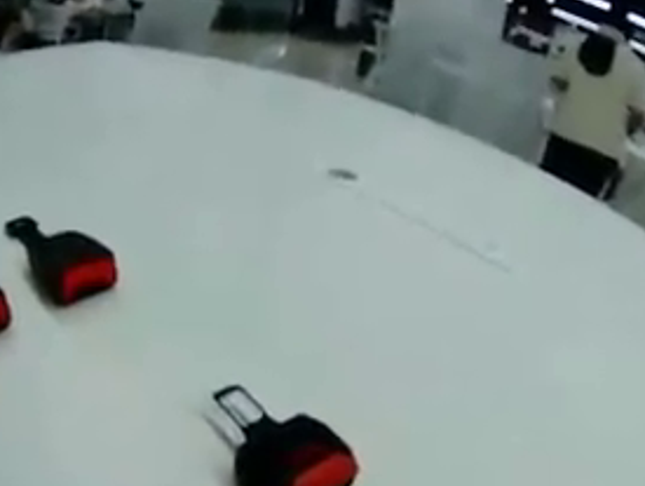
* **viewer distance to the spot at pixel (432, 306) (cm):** 42.3
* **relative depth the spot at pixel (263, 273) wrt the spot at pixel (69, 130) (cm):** -27.8
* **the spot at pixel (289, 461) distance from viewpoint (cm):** 21.3
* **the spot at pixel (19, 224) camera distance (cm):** 39.6
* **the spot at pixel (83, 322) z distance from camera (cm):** 30.7
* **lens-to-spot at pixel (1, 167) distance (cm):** 52.9
